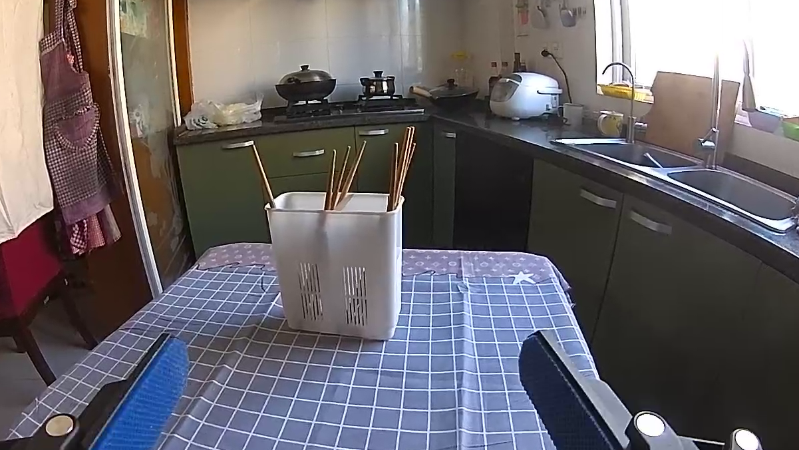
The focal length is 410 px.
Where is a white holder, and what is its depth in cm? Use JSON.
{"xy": [335, 269], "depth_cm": 43.7}
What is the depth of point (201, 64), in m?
2.175
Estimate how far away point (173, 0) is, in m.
1.818
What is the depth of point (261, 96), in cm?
210.4
